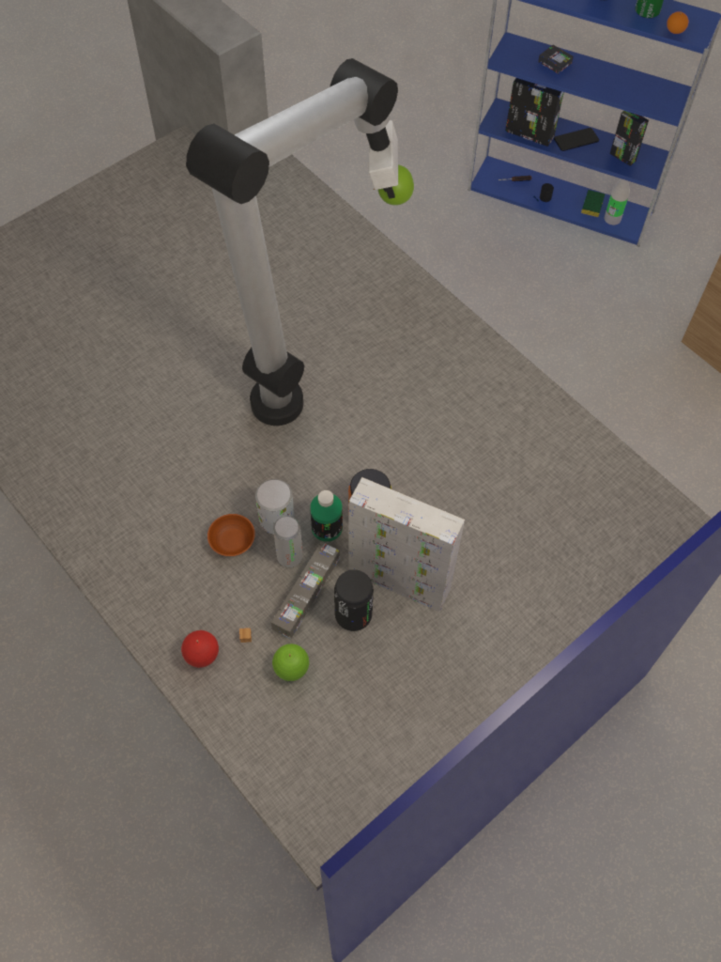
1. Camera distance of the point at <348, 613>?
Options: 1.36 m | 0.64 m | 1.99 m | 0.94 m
1.99 m
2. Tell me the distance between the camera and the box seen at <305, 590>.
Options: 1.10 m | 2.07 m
2.07 m
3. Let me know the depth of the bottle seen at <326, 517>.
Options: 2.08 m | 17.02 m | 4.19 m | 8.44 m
2.08 m
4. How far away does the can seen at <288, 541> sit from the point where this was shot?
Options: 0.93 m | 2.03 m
2.03 m
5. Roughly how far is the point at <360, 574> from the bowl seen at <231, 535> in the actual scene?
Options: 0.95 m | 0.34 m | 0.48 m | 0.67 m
0.34 m
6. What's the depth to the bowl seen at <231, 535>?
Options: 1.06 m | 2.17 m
2.17 m
